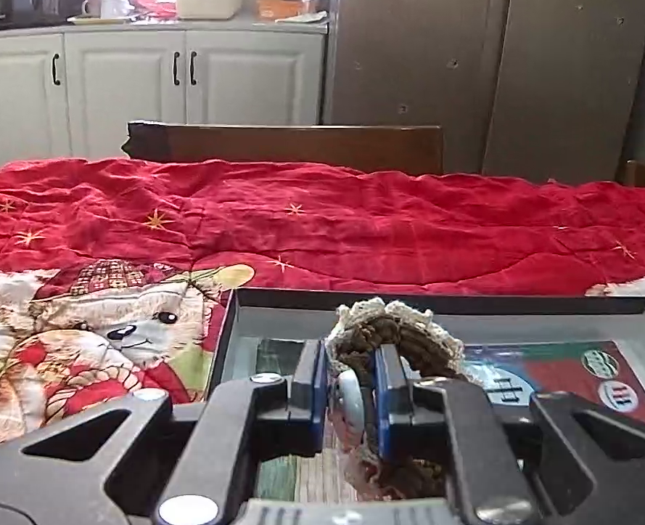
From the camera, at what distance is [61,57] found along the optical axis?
1.616 metres

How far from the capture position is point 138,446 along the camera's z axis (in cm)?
7.8

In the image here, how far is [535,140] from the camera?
4.709 feet

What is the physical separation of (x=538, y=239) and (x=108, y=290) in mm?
402

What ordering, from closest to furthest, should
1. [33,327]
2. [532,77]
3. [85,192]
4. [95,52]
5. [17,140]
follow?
[33,327]
[85,192]
[532,77]
[95,52]
[17,140]

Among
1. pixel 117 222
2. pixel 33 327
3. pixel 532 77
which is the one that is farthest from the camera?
pixel 532 77

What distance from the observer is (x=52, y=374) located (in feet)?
1.036

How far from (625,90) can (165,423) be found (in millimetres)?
1662

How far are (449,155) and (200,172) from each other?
1035mm

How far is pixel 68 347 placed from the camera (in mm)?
341

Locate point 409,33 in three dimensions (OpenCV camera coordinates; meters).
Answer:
(0.221, -0.587, 1.292)

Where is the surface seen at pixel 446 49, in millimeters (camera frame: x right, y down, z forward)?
(323, -556, 1315)

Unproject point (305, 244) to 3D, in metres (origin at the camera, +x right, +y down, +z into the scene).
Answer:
(-0.015, -0.016, 0.476)

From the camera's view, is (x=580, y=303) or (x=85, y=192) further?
(x=85, y=192)

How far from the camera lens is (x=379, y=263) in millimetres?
460

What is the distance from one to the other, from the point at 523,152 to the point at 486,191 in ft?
3.184

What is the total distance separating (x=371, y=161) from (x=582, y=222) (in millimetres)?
317

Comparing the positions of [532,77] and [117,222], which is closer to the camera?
[117,222]

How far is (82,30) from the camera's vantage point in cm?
157.6

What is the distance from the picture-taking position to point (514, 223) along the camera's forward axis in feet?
1.781

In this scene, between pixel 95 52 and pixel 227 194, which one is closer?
pixel 227 194

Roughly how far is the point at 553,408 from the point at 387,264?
370 mm

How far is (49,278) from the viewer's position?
397 millimetres
